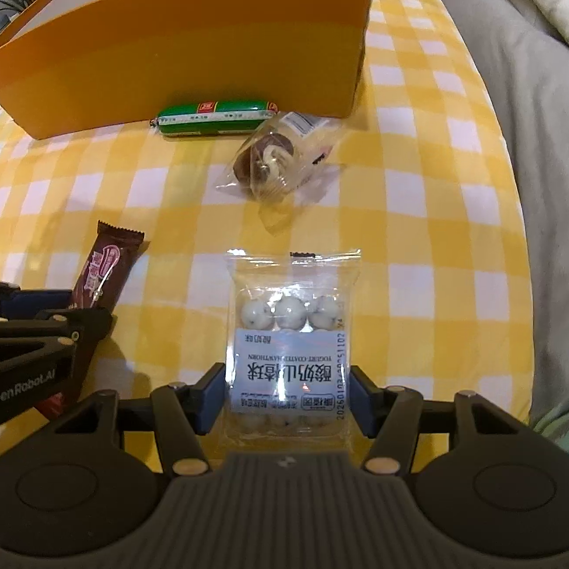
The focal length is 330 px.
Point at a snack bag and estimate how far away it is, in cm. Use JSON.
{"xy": [288, 350], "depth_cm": 13.7}
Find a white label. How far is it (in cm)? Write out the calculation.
Location: (288, 372)
Endpoints: (234, 369), (344, 375)
Span in the image = √((344 − 234)² + (375 − 369)²) = 110 px
Real span ≈ 4.6 cm
Depth = focal length × real span ÷ span in the image = 330 × 4.6 ÷ 110 = 13.8 cm
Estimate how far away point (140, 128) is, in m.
0.210
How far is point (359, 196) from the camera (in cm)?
19.0
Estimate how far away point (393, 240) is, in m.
0.183
